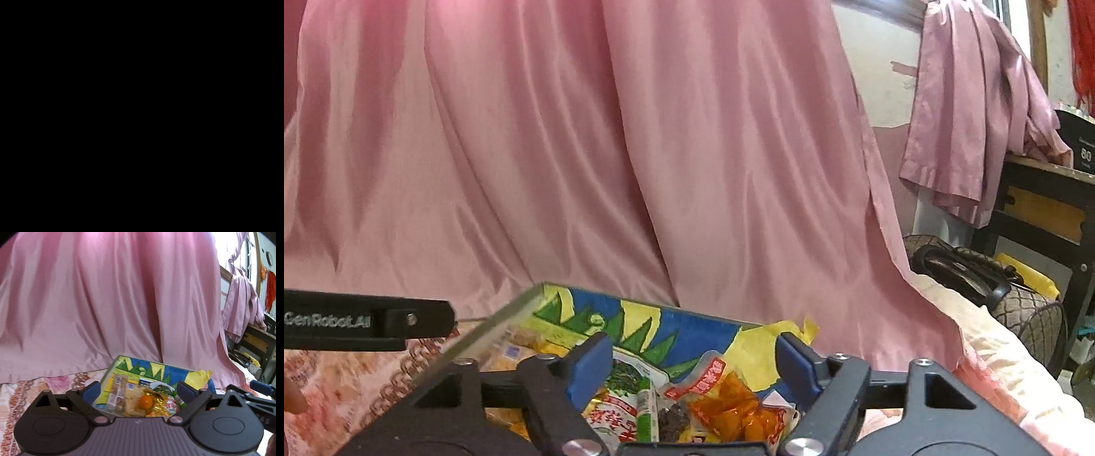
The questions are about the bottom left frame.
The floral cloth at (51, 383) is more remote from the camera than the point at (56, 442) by 25.1 cm.
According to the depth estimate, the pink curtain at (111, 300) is 41.4 cm from the camera.
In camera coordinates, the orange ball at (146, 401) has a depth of 26.2 cm.
